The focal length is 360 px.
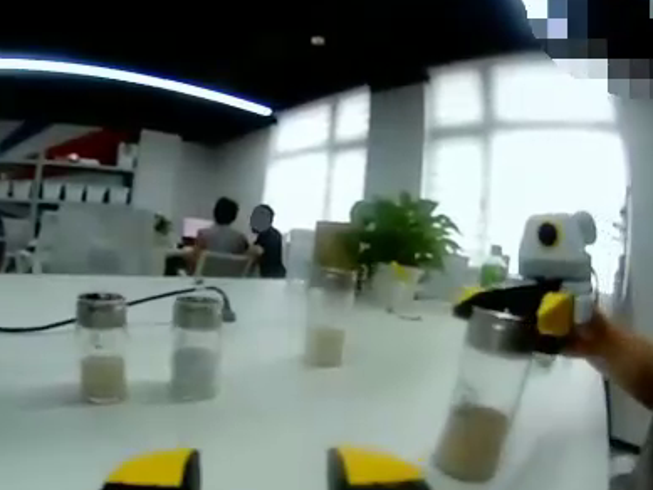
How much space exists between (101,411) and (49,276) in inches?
32.60

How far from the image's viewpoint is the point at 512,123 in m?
2.393

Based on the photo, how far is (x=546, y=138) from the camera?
7.198 ft

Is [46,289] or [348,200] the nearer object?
[46,289]

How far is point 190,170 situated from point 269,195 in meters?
1.654

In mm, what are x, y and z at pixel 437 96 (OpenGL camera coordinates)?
(1038, 1353, -2887)

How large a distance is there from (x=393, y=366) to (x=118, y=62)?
14.242ft

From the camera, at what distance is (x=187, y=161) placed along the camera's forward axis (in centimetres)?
513.9

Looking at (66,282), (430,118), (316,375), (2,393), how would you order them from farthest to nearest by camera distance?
1. (430,118)
2. (66,282)
3. (316,375)
4. (2,393)

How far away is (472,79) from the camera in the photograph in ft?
8.638

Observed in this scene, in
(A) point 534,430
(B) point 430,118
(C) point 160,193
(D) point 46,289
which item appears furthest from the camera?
(C) point 160,193

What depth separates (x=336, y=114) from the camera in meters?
3.787

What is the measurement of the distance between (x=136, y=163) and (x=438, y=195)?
4085mm

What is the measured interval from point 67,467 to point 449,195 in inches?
115.80

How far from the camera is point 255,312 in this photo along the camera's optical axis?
0.729 metres

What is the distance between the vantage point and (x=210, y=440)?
22.2cm

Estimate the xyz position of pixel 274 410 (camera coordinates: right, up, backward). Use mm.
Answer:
(-45, -151, -295)

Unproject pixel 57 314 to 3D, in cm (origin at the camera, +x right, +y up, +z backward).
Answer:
(-44.1, -10.3, -45.0)

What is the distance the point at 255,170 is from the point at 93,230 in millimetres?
3572

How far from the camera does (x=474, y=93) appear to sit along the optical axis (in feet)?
8.630

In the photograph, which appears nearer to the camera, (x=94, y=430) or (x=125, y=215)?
(x=94, y=430)

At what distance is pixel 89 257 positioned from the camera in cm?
126.1

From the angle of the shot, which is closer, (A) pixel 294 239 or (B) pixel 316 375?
(B) pixel 316 375
